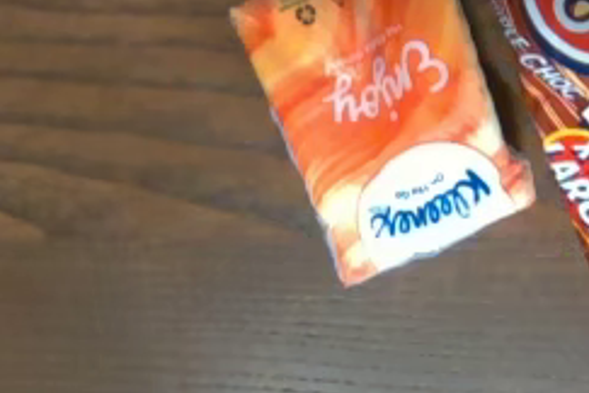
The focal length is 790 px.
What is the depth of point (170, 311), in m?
0.232
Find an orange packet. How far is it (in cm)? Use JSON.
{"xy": [357, 40], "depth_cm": 18.3}
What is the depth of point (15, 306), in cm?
23.8
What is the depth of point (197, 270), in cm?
22.8
